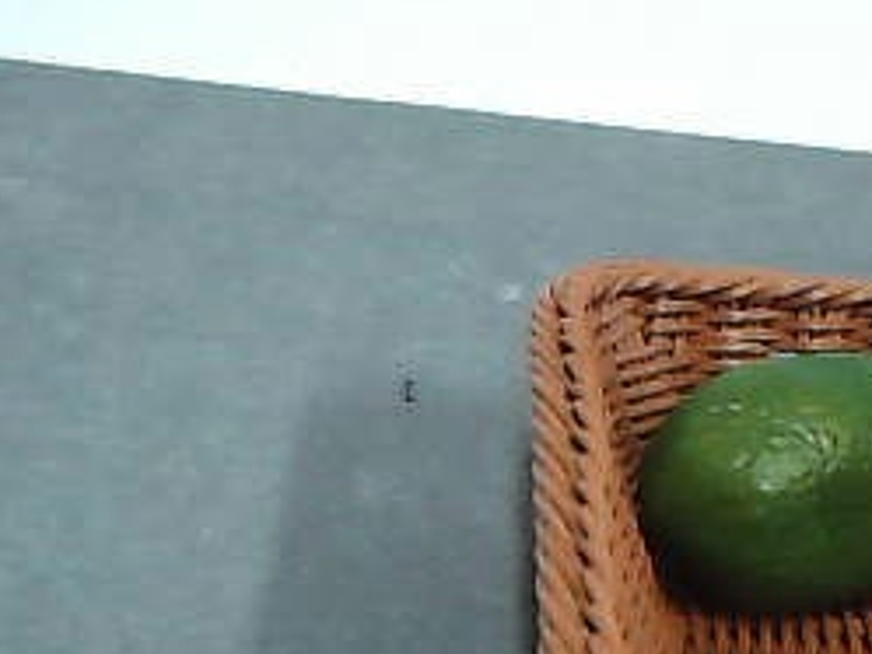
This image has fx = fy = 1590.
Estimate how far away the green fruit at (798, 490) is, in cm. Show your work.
True size ≈ 5.7 cm
Edges: (798, 354), (798, 610)
Size in pixels = 610 − 354 = 256 px
Distance = focal length × true size / size in pixels = 1590 × 5.7 / 256 = 35.4 cm
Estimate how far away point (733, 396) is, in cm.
34.9
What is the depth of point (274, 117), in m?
0.685
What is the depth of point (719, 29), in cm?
70.7
